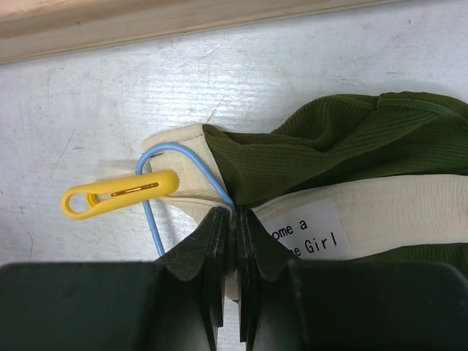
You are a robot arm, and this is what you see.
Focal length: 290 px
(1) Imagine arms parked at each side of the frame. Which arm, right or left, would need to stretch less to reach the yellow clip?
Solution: left
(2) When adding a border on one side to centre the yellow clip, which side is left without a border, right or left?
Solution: right
